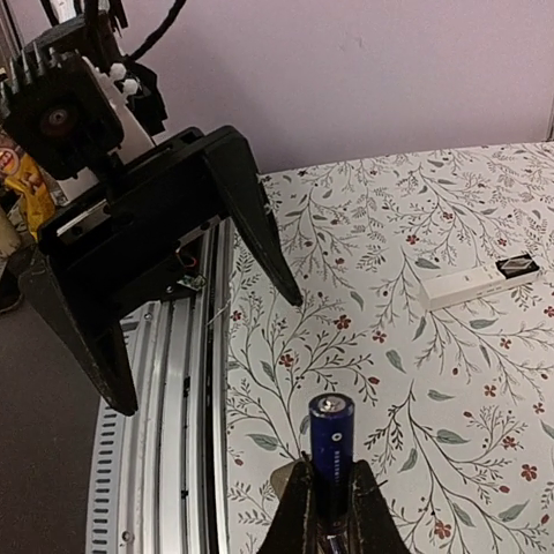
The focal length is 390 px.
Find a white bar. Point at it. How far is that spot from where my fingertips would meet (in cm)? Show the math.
Where the fingertips would meet: at (332, 475), depth ~ 9.3 cm
White bar: at (476, 281), depth ~ 43.0 cm
Forward = object depth - fingertip depth = 43.0 - 9.3 = 33.7 cm
Right of the fingertips ~ 16.9 cm
Down from the fingertips ~ -4.4 cm
Distance = sqrt(forward**2 + right**2 + down**2) = sqrt(33.7**2 + 16.9**2 + (-4.4)**2) = 38.0 cm
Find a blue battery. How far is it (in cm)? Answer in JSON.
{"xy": [331, 443], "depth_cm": 8.1}
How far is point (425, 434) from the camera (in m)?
0.340
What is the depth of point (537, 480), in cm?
28.9
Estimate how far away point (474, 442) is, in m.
0.327
